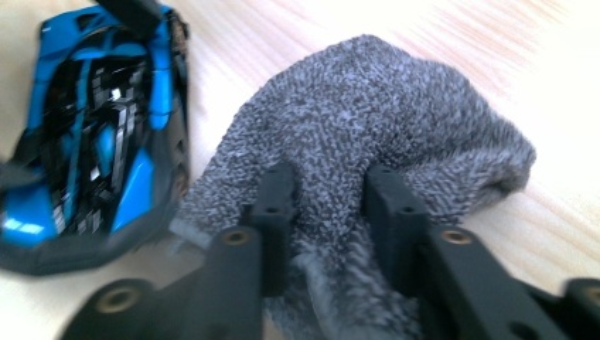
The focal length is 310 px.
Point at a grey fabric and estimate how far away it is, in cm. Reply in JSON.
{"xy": [368, 142], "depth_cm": 8.8}
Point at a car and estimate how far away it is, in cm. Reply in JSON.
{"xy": [99, 135], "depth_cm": 12.0}
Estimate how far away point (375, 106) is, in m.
0.091
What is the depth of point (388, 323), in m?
0.067
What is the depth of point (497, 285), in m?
0.052
